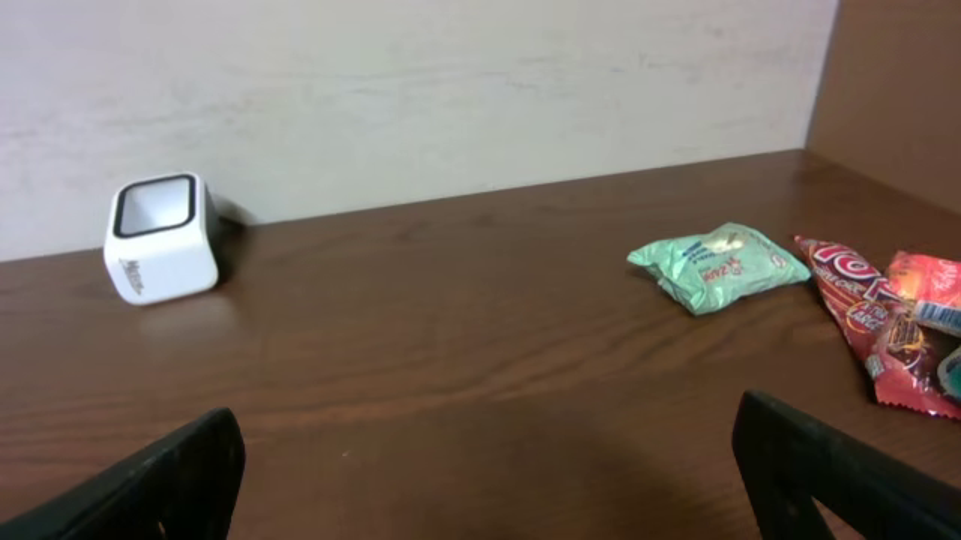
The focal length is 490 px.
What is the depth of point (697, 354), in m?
0.344
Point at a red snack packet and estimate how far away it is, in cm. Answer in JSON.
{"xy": [898, 353], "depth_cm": 30.2}
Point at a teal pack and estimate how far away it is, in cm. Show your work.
Location: (715, 267)
Edges: (710, 232), (728, 304)
Size in the image = √((728 - 710)² + (304 - 232)²) = 74 px
Physical size ≈ 6.2 cm
Distance from the camera = focal length × physical size / size in the image = 490 × 6.2 / 74 = 41.1 cm
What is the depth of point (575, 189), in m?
0.605
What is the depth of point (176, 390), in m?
0.358
